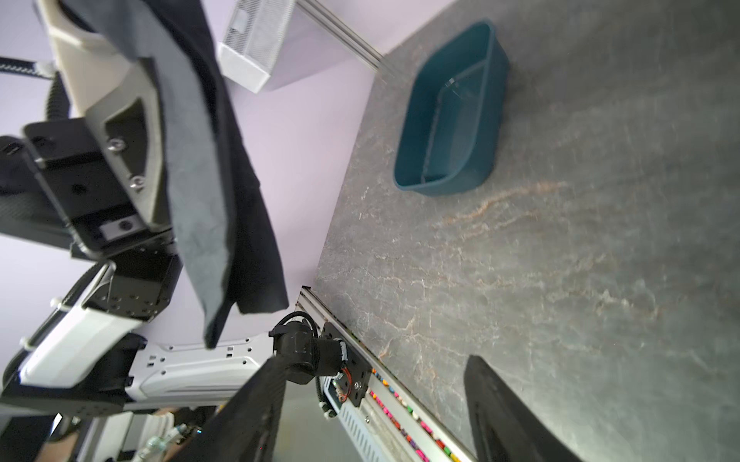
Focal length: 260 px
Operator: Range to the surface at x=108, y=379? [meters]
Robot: 0.345 m
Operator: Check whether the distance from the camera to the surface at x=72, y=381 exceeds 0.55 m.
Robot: No
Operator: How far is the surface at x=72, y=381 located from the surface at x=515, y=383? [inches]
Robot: 20.2 in
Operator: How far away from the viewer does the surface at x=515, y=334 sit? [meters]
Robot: 0.288 m
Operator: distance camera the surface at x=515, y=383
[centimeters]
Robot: 27.5 cm
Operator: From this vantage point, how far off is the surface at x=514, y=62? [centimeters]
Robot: 39.2 cm
